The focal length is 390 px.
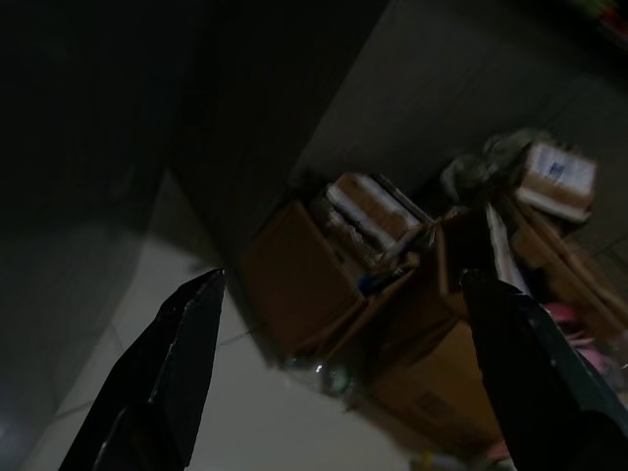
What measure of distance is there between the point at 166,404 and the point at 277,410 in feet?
2.688

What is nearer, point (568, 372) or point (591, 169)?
point (568, 372)

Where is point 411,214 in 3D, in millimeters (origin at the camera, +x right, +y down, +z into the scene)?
(206, -46, 849)

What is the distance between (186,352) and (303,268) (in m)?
0.714

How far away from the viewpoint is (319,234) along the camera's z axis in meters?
0.771

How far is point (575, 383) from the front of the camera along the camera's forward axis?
0.221ft

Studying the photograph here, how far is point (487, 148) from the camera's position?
3.981ft

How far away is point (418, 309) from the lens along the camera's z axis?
2.653 ft

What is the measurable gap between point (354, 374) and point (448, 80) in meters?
0.687

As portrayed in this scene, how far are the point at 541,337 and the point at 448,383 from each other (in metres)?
0.783

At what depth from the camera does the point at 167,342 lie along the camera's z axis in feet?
0.246

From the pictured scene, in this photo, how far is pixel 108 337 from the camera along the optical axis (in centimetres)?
75.7

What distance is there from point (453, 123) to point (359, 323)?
58.1cm

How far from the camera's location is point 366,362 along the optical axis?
0.947 metres

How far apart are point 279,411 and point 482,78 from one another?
87.4 cm

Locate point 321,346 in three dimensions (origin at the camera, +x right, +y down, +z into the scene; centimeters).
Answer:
(1.2, 24.1, 85.1)

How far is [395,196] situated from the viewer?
0.864 m

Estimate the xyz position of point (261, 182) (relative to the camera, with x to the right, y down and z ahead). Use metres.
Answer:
(-0.112, -0.111, 0.814)

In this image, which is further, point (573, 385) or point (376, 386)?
point (376, 386)

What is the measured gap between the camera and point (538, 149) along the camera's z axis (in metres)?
1.002
